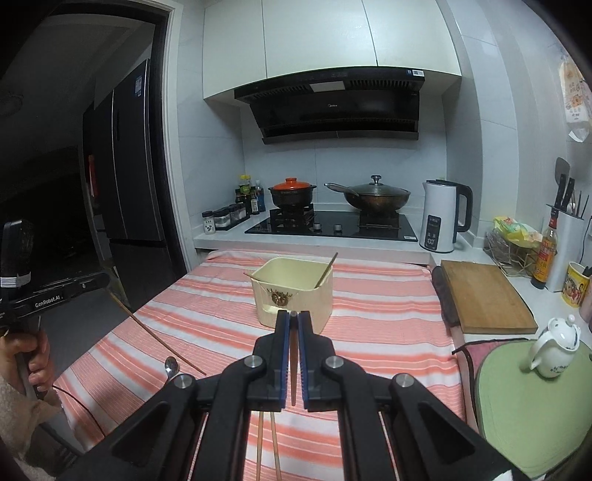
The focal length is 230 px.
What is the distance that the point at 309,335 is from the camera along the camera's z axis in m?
0.104

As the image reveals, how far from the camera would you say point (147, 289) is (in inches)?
51.66

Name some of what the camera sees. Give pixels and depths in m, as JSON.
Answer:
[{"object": "fridge", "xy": [118, 192], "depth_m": 1.088}, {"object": "white wall tiles", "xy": [389, 162], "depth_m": 1.122}]

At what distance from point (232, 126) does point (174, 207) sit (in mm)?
678

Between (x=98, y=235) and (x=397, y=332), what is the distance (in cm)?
303.5

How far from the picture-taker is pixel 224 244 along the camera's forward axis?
0.974 metres

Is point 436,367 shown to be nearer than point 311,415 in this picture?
No

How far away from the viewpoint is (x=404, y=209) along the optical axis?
1181mm

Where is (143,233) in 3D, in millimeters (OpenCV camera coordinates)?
(-861, -127, 1108)

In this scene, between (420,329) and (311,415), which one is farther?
(420,329)

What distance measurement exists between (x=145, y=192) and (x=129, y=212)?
0.834ft

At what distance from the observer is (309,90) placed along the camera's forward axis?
35.09 inches

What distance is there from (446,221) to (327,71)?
768 millimetres

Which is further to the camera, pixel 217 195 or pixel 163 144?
pixel 217 195

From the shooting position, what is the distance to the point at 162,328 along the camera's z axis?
51.1 cm

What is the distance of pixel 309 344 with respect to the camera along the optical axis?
0.098m

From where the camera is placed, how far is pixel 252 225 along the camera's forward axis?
3.749 feet

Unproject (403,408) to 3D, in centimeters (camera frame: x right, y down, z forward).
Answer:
(3.5, 4.8, 5.4)
